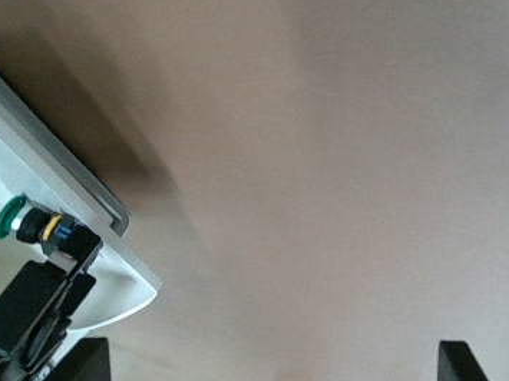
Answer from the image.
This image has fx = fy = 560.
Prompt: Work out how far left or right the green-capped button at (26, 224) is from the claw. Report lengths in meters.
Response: 0.210 m to the left

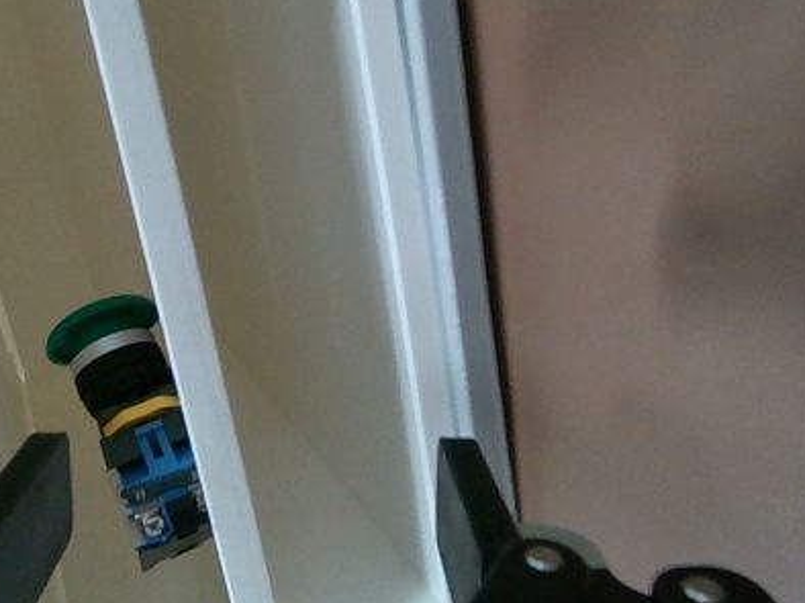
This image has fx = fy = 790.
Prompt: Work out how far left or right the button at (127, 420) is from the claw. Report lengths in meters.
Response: 0.042 m to the left

